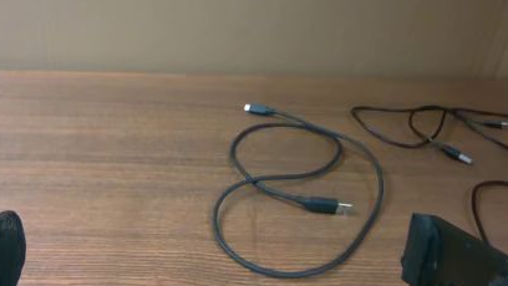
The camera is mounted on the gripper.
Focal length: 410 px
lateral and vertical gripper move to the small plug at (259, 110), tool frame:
Right by 0.047 metres, down by 0.178 metres
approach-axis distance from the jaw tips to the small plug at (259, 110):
0.396 metres
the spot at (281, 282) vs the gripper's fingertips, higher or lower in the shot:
Lower
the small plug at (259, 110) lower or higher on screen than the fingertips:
Higher
